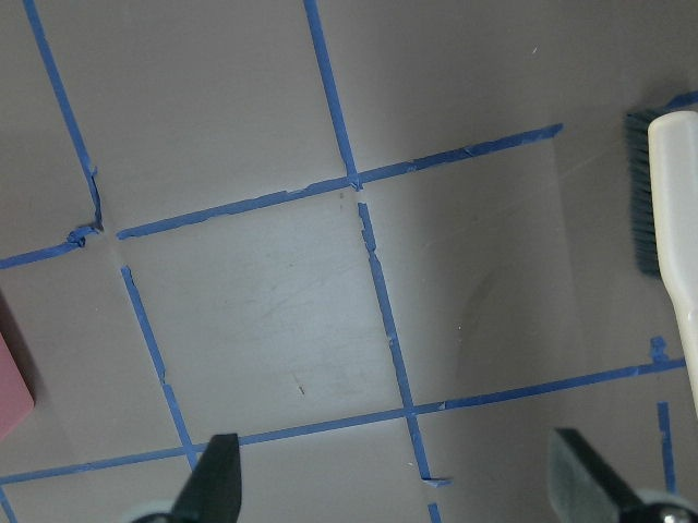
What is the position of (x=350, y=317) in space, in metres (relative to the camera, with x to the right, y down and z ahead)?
(-0.001, 0.052, 0.490)

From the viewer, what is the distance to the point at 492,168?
0.445 m

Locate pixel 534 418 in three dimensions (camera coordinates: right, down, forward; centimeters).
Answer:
(18.2, 15.5, 50.3)

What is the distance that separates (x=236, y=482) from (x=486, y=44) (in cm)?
39.8

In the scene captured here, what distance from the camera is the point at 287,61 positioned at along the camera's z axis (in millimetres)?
436

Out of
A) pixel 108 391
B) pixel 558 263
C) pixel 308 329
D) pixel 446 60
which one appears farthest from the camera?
pixel 108 391

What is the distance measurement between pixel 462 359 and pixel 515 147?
20.4cm

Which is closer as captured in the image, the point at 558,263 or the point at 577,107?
the point at 577,107

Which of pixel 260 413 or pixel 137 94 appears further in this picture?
pixel 260 413

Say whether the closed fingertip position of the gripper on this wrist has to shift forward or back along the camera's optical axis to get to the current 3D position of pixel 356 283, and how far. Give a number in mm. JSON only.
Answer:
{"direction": "forward", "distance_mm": 321}

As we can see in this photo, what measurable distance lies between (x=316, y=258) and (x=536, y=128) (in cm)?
22.6

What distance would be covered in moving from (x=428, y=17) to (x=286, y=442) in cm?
42.9

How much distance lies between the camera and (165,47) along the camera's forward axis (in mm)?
440

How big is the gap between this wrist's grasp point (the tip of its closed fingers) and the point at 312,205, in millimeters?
329

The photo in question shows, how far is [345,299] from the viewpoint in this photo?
48.6 cm

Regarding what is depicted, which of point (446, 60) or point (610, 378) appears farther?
point (610, 378)

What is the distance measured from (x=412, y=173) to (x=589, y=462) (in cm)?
35.3

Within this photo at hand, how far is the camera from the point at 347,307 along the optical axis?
0.488 meters

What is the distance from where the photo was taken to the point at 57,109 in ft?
1.512

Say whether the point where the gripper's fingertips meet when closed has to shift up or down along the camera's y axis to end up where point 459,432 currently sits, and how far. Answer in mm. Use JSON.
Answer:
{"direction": "down", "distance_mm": 113}

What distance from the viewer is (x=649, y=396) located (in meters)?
0.488

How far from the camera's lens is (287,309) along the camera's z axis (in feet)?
1.619

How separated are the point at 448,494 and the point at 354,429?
122 mm

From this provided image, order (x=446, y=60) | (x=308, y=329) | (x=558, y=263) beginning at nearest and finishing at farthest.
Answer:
(x=446, y=60), (x=558, y=263), (x=308, y=329)

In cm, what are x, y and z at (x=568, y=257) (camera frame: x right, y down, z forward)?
(19.7, -0.5, 46.0)

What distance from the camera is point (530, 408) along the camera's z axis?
500 millimetres

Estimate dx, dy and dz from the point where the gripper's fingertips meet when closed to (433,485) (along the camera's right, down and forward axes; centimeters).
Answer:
(7.3, 17.6, 37.1)
